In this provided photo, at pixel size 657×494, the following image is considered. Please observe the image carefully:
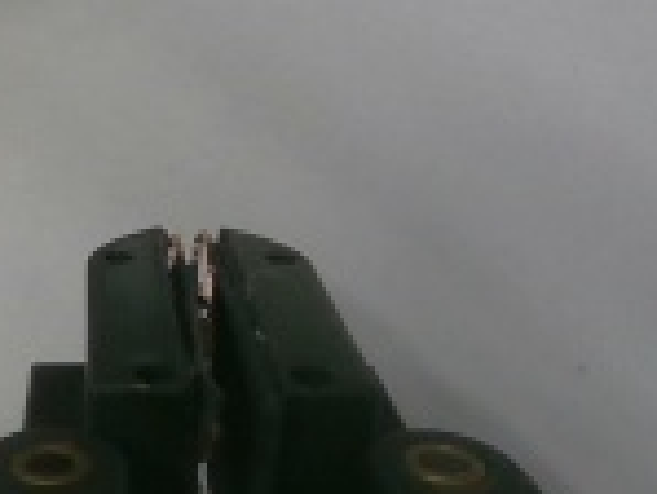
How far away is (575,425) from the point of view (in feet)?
0.512

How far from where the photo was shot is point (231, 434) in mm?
85

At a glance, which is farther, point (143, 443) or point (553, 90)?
point (553, 90)

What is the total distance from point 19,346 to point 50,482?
9.2cm

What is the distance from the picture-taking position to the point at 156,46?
0.583 feet

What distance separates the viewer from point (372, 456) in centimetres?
7.5

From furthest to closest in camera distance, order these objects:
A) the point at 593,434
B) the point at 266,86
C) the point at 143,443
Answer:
1. the point at 266,86
2. the point at 593,434
3. the point at 143,443

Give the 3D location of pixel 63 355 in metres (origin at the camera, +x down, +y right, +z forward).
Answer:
(0.018, -0.043, 0.153)

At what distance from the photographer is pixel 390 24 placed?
0.182 meters

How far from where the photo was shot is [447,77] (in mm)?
179

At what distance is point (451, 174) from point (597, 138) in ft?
0.081

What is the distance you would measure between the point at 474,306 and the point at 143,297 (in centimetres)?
8.3

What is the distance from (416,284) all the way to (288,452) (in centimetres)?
9.0

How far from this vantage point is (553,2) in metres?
0.186

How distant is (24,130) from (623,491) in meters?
0.114

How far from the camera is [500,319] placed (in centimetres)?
16.2

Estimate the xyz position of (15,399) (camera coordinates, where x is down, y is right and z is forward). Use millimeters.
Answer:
(25, -50, 149)

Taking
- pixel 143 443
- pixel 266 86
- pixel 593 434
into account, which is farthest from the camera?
pixel 266 86

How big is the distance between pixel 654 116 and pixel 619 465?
0.060 meters

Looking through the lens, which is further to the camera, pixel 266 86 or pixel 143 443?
pixel 266 86

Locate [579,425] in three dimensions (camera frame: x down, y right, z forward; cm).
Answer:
(2.7, 3.6, 15.6)

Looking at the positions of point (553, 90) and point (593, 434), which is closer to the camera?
point (593, 434)

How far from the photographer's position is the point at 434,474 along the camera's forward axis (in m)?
0.074
